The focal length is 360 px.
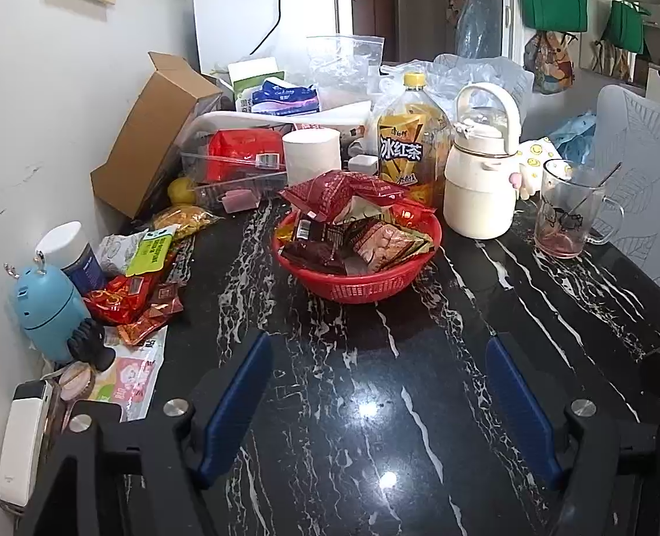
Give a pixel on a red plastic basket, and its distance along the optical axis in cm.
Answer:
(361, 282), 31.1 cm

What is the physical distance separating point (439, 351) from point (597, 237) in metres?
0.327

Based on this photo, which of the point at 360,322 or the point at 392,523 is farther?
the point at 360,322

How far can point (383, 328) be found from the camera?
0.339 meters

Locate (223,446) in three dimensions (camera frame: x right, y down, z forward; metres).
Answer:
(-0.026, 0.042, 0.075)

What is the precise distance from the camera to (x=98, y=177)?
49.0cm

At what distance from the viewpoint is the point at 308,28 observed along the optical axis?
928 mm

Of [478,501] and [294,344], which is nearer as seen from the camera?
[478,501]

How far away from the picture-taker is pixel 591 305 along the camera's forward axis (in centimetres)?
31.5

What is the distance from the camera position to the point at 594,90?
5.125 feet

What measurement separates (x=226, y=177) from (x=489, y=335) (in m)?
0.465

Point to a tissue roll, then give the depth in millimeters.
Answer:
[313,151], 424 millimeters

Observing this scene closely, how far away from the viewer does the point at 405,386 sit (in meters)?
0.284

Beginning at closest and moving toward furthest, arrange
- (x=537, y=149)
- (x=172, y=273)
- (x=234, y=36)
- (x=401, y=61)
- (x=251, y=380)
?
1. (x=251, y=380)
2. (x=172, y=273)
3. (x=537, y=149)
4. (x=234, y=36)
5. (x=401, y=61)

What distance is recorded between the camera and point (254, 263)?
1.470ft

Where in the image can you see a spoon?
(607,177)

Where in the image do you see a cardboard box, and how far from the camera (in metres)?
[152,134], 0.471 metres

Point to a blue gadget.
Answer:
(44, 308)

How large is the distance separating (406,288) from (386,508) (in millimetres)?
235

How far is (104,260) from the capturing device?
16.93 inches

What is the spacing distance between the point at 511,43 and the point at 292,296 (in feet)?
6.711

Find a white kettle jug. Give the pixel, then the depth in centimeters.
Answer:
(480, 175), 37.4 centimeters

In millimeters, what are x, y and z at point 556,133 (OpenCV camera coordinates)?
(1117, -662, 1421)
